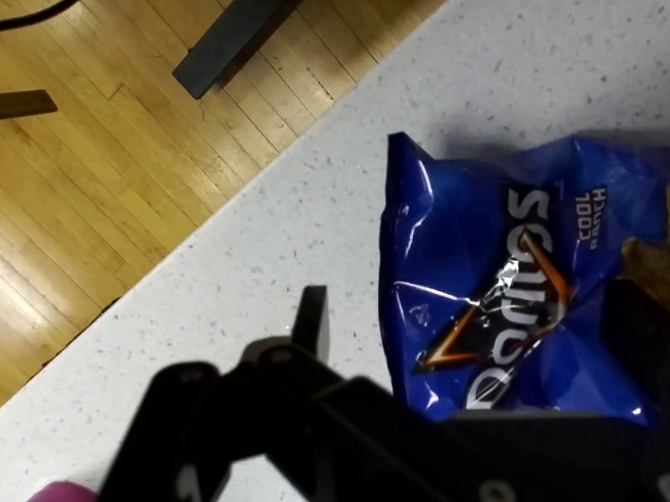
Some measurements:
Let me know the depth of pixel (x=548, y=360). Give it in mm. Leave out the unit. 179
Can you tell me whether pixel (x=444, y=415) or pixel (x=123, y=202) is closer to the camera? pixel (x=444, y=415)
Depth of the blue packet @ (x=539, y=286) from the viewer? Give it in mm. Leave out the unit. 175
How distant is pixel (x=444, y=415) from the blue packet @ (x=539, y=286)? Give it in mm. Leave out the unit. 60
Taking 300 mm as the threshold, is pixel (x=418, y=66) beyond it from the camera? no
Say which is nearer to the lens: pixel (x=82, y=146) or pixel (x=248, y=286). pixel (x=248, y=286)
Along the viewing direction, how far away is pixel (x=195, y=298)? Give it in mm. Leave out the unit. 257
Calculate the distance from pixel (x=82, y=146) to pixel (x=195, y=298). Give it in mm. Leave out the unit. 1197
